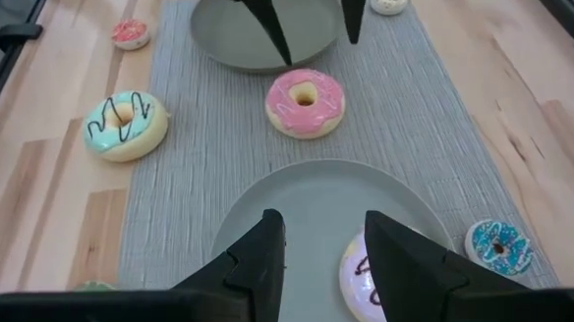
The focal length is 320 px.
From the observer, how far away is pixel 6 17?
47.0 cm

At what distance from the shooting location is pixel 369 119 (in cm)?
34.6

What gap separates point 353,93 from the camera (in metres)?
0.367

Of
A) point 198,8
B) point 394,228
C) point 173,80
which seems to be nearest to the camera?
point 394,228

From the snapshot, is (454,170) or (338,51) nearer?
(454,170)

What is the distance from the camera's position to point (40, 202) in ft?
1.025

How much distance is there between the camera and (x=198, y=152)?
33.3cm

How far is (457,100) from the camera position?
352 mm

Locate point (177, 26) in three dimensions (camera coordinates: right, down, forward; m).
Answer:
(-0.153, -0.188, 0.450)

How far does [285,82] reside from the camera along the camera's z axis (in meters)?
0.341

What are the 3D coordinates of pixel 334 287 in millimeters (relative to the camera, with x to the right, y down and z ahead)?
(38, 101, 252)

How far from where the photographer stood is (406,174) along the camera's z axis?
30.7cm

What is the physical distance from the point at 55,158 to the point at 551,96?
0.546 meters

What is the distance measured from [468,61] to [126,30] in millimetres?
437

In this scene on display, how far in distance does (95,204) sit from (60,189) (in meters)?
0.045

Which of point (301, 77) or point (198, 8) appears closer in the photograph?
point (301, 77)

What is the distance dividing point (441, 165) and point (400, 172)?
0.042 meters

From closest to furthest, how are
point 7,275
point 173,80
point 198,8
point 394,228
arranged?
point 394,228 < point 7,275 < point 173,80 < point 198,8

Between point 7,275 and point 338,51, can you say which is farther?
point 338,51

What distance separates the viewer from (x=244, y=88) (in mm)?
378

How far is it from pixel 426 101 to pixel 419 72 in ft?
0.157

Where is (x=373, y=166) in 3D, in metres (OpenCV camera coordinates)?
(0.086, 0.005, 0.314)

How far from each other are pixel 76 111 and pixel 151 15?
186 mm
